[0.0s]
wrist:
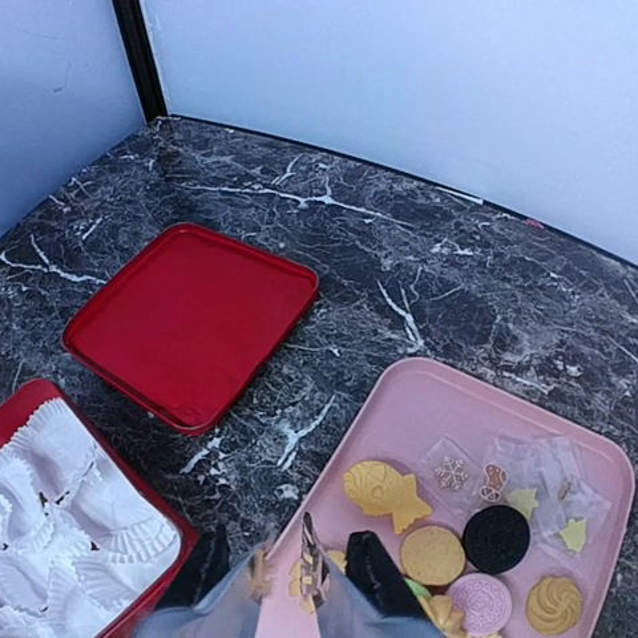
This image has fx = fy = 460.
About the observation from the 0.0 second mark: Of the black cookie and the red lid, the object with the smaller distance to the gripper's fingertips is the black cookie.
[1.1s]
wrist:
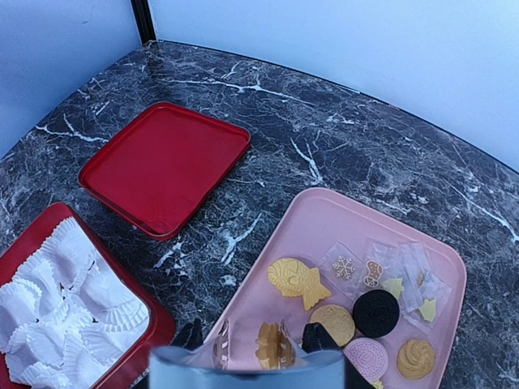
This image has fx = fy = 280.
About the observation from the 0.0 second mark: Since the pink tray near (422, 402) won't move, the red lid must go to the right in the image to meet it.
